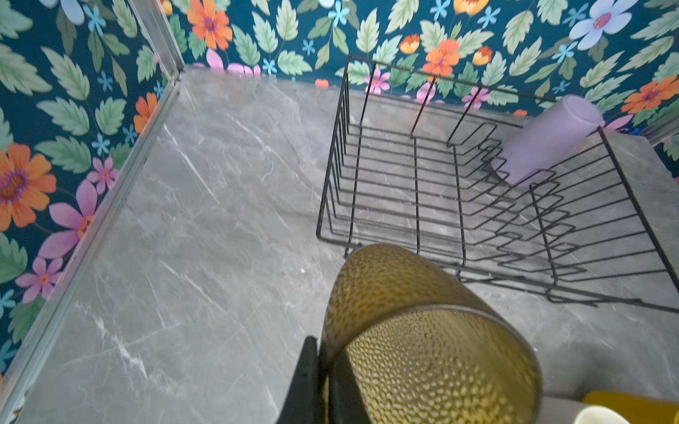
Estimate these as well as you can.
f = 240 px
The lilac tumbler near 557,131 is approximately 7.4cm in width.
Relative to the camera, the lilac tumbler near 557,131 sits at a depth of 35.7cm.
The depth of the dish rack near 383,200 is 43.0cm.
